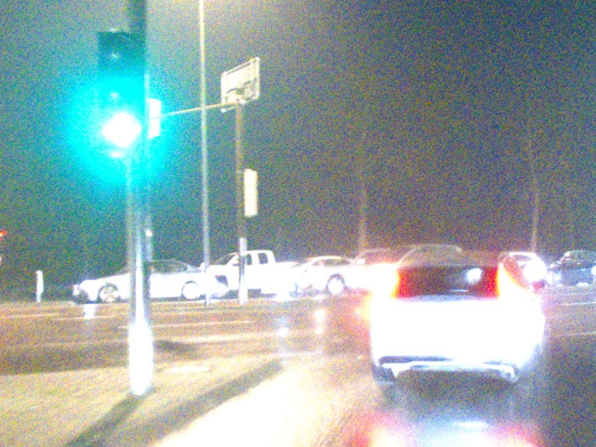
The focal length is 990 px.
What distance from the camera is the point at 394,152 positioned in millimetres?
45354

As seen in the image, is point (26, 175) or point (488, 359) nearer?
point (488, 359)

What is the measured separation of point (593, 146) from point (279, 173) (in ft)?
68.1

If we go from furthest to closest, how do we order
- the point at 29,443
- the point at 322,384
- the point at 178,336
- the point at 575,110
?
the point at 575,110 → the point at 178,336 → the point at 322,384 → the point at 29,443

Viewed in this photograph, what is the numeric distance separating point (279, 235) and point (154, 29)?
48.9 m

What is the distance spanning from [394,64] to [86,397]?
39098 mm

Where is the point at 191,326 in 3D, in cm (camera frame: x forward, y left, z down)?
(2018, 217, 200)

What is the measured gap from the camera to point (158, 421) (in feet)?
27.0

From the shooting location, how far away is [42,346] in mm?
16453

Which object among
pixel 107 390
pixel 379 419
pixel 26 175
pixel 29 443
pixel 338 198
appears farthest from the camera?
pixel 26 175

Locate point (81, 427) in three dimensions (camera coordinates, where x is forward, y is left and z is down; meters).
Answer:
(8.02, 1.74, 1.56)

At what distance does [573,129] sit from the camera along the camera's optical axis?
6386cm

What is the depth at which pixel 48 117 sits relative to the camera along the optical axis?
9.58 metres

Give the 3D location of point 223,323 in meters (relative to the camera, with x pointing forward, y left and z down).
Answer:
(20.89, 1.56, 2.00)

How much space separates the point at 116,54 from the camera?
31.4 ft

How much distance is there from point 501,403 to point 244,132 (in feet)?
56.6

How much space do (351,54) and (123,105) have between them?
127 ft

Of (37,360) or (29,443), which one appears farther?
(37,360)

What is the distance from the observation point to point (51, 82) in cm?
971

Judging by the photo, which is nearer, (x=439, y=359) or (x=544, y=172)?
(x=439, y=359)

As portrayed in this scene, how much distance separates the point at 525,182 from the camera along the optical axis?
52.2 meters

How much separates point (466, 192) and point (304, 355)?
149 feet

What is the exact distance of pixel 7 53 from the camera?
9.65 meters
